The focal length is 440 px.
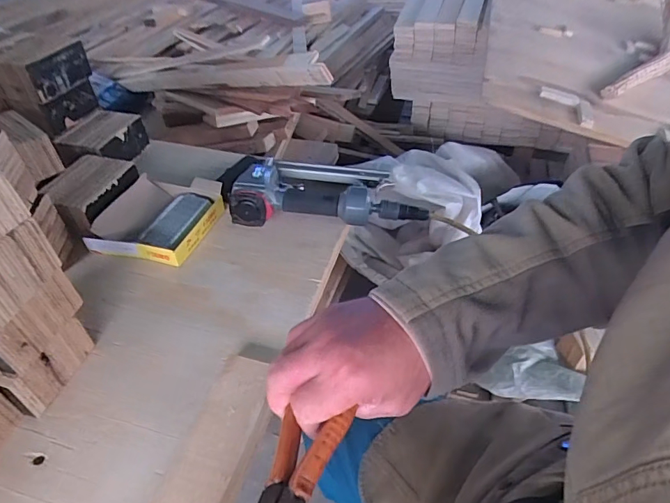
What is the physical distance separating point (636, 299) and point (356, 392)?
16.6cm

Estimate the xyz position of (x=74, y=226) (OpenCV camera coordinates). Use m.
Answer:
(-0.354, -0.035, 0.600)

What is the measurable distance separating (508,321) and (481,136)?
1.548 metres

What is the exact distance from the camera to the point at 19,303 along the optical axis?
0.393 m

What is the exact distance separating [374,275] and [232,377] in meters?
0.721

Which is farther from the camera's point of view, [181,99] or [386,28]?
[386,28]

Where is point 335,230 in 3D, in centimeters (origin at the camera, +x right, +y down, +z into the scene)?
(0.1, -3.1, 63.5)

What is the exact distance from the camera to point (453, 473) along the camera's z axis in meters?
0.433

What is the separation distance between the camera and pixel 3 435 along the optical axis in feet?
1.398

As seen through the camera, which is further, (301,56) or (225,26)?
(225,26)

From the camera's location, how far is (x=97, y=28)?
1.804m

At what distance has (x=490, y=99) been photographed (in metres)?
1.060

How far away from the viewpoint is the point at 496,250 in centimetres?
33.2

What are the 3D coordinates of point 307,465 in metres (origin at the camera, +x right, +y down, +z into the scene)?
(-0.018, 0.139, 0.287)

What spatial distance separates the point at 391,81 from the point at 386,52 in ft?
1.823

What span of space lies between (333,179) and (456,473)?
0.447 meters

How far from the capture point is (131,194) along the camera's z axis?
0.689m

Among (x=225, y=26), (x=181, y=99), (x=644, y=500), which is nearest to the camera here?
(x=644, y=500)

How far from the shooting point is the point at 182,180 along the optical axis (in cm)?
74.6

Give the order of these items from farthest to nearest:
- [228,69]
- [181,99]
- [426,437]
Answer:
1. [181,99]
2. [228,69]
3. [426,437]

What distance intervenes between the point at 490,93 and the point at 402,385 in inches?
38.07

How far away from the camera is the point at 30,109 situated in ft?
2.258
